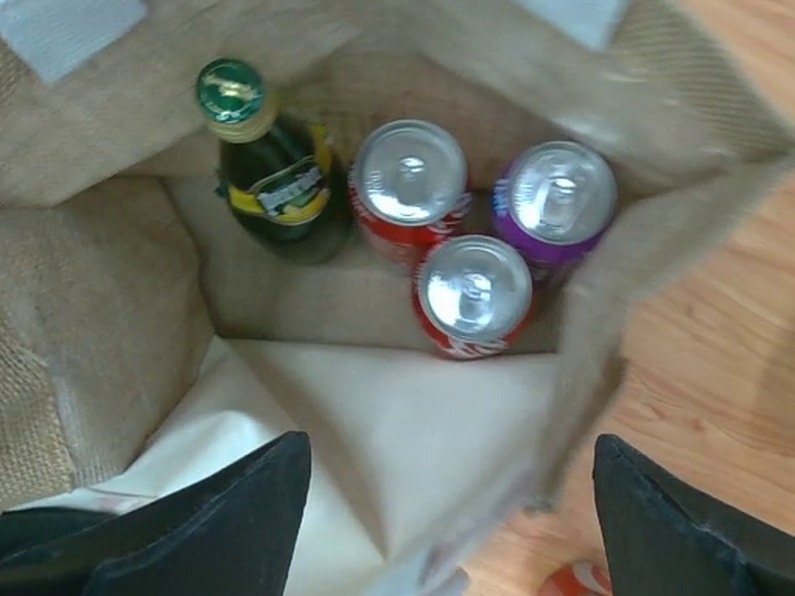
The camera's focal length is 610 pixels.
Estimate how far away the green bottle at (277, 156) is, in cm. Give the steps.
Physical size ≈ 5.5 cm
Opposite edges: (218, 169), (331, 146)
Size in the image = sqrt((331 - 218)^2 + (169 - 146)^2) = 115 px
Depth = focal length * physical size / size in the image = 610 * 5.5 / 115 = 29.2 cm
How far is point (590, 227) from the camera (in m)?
0.309
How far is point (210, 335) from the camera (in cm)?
36.6
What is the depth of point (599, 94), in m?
0.226
